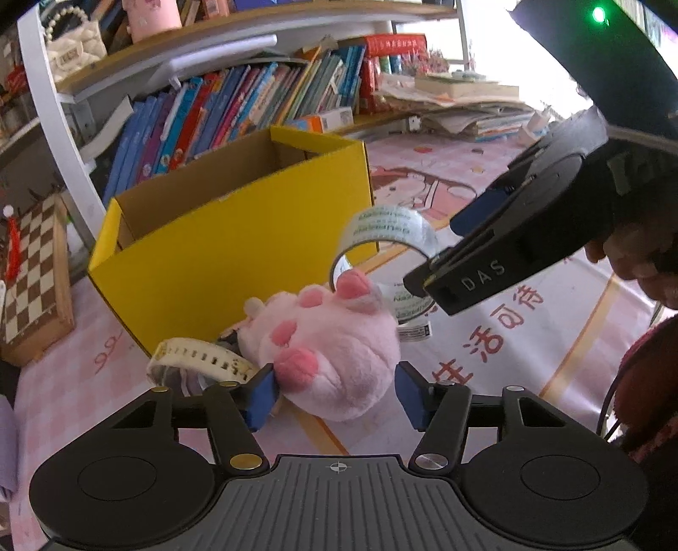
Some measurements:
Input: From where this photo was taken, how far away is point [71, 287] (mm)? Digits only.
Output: 406
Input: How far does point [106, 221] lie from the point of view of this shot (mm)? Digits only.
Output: 243
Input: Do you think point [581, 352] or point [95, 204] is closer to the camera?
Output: point [581, 352]
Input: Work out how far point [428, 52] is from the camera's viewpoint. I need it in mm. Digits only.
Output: 646
